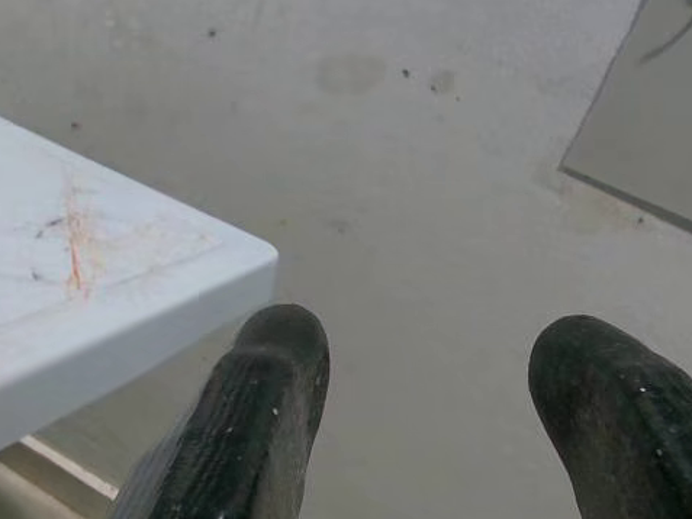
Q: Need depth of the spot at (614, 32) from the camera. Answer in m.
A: Somewhere near 0.525 metres.
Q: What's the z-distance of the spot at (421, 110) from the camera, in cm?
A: Its depth is about 62.4 centimetres.
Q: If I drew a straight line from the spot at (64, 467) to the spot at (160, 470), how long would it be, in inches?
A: approx 43.0 inches
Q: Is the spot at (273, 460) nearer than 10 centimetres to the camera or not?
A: yes
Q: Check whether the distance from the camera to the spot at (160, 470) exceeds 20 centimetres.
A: no
